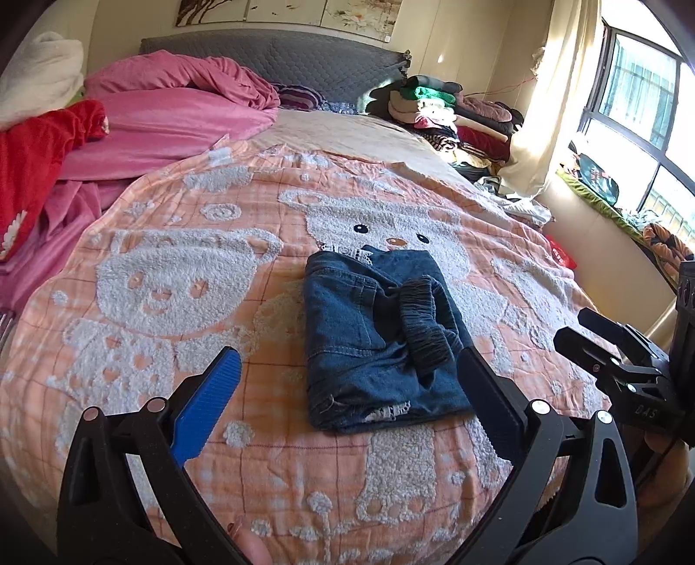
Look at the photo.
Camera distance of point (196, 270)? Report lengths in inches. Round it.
11
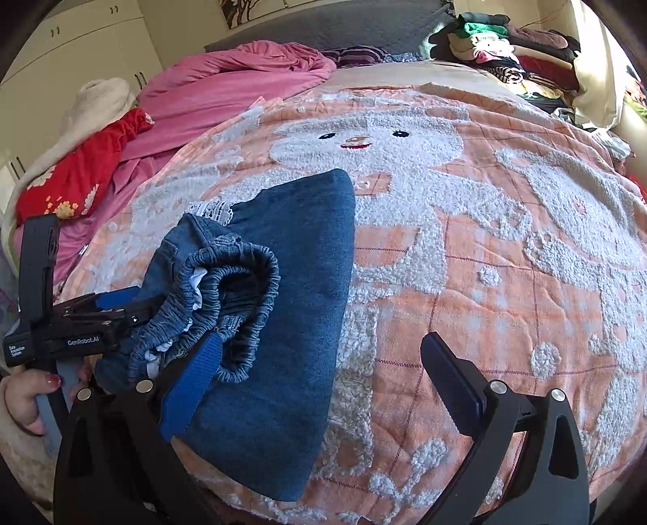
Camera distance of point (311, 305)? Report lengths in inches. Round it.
6
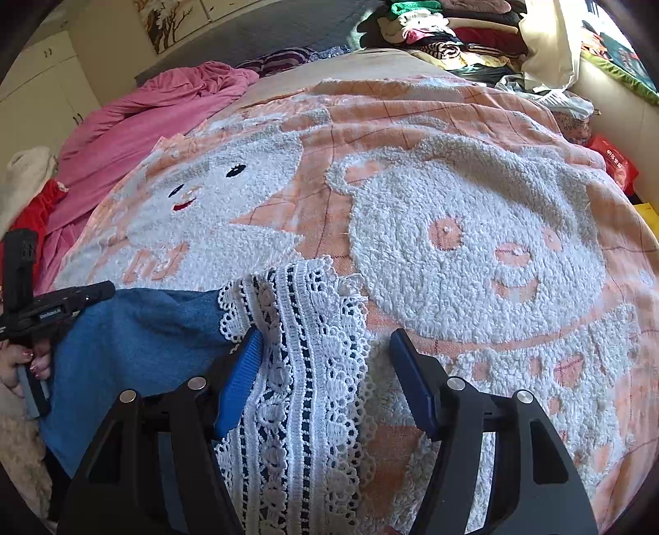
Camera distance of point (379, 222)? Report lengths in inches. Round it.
6
